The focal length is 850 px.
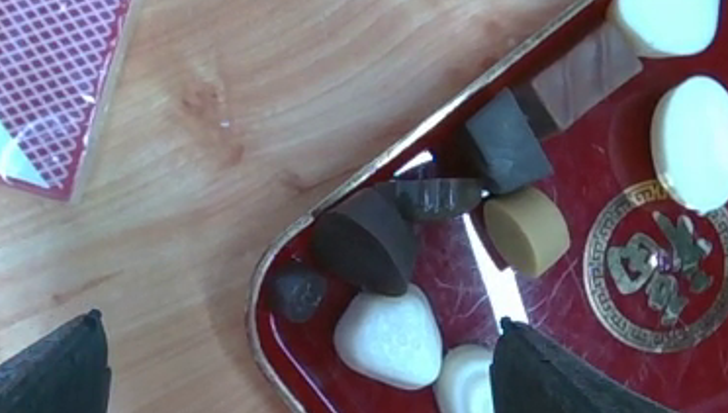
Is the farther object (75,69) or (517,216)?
(517,216)

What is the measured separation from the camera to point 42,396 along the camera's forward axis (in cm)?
10.5

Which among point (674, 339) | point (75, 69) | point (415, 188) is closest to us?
point (75, 69)

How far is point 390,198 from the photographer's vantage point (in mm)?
238

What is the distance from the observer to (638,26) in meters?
0.25

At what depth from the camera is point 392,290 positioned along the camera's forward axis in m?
0.24

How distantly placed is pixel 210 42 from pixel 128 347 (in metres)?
0.09

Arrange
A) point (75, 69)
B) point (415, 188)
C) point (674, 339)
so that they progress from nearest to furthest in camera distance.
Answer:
1. point (75, 69)
2. point (415, 188)
3. point (674, 339)

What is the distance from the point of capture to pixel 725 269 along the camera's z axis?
28.0cm

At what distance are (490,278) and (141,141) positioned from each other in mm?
113

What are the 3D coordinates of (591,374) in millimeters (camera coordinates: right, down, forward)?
(31, 23, 117)

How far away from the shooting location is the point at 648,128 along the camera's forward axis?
274 mm

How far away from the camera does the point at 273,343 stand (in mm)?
244

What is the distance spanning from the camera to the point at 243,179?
24.9 cm

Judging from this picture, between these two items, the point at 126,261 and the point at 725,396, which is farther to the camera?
the point at 725,396

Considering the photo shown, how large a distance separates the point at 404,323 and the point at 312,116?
0.07 metres

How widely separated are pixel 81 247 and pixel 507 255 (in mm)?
126

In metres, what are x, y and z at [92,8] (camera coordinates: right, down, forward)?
(-0.072, -0.052, 0.220)

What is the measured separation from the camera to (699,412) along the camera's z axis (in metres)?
0.28

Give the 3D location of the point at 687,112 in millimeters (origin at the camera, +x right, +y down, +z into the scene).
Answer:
(96, -28, 259)

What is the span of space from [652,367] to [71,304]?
0.595ft

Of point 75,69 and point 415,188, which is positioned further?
point 415,188

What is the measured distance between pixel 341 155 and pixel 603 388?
0.509 feet
